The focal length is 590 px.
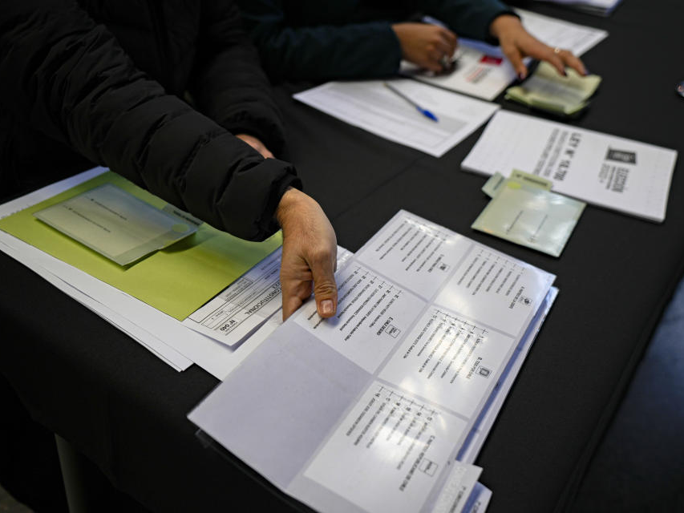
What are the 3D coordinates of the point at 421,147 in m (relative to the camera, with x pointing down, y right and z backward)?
(-0.19, 0.14, -1.00)

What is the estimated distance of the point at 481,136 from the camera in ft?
3.42

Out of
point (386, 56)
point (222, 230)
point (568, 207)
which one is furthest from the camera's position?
point (386, 56)

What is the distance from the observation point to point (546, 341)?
0.67 meters

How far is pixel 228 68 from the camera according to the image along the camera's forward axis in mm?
998

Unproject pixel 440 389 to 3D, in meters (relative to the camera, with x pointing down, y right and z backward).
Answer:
(0.13, 0.10, -0.57)

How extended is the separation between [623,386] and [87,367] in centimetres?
57

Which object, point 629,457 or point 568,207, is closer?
point 568,207

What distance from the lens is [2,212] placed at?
756 millimetres

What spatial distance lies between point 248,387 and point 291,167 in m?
0.28

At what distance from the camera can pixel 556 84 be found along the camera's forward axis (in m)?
1.24

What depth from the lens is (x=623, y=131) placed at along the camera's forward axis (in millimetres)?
1100

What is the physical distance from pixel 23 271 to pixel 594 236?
0.75m

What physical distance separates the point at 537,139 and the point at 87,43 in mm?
739

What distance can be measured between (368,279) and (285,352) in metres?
0.16

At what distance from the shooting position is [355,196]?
0.87 m

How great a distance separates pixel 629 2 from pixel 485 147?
1.05 m

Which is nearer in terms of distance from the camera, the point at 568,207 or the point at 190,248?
the point at 190,248

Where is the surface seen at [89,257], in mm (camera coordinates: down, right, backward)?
(1, -298, -693)

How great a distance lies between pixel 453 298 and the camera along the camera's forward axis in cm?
68

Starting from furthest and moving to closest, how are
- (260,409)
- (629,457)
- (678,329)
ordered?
(678,329), (629,457), (260,409)

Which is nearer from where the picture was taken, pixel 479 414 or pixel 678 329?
pixel 479 414

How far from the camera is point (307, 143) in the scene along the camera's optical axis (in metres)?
0.99
